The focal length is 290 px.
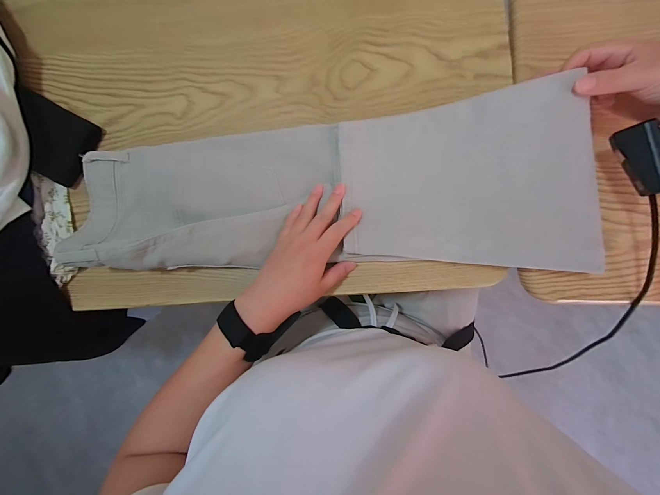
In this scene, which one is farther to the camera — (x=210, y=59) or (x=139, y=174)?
(x=210, y=59)

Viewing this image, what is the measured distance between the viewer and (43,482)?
1.312 meters

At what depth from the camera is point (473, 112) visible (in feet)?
1.013

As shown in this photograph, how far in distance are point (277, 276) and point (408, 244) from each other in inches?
6.16

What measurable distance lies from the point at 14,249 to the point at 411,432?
49.9 centimetres

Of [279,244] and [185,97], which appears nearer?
[279,244]

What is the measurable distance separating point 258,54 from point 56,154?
1.016ft

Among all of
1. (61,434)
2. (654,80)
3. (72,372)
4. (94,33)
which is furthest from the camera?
(61,434)

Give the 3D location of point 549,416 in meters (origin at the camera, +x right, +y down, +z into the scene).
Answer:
(0.773, 0.596, 1.006)

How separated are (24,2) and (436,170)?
62.0 centimetres

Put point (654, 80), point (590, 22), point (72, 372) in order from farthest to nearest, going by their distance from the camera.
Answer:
1. point (72, 372)
2. point (590, 22)
3. point (654, 80)

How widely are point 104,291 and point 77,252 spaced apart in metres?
0.110

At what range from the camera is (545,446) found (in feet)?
0.621

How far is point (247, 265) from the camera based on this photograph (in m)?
0.345

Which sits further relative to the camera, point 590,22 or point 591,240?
point 590,22

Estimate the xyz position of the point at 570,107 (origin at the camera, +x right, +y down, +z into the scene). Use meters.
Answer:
(0.236, -0.137, 0.279)

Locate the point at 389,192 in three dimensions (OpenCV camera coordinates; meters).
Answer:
(0.070, -0.065, 0.337)

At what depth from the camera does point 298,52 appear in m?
0.380

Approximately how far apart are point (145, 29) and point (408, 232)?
461 mm

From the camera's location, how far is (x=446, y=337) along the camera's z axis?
1.628 feet

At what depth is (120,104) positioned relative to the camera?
393mm

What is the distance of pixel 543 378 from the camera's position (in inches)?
41.29

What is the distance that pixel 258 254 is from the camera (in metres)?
0.342
